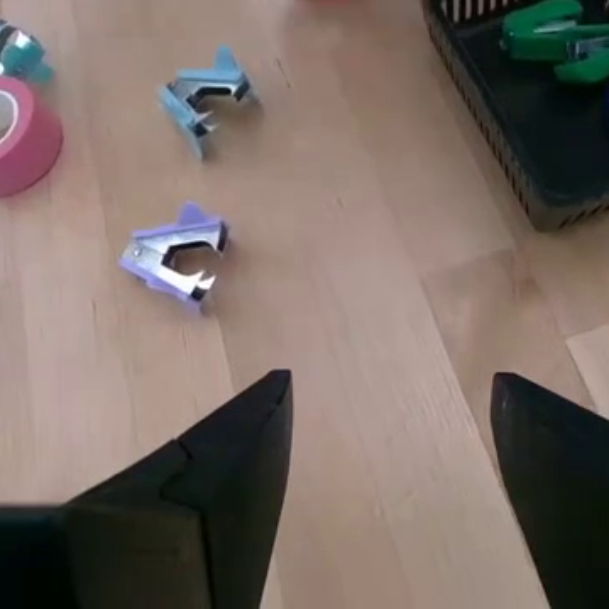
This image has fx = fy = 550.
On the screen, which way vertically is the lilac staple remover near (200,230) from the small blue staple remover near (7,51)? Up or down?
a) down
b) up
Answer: a) down
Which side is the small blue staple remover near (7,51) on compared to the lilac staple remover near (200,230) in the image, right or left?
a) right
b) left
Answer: b) left
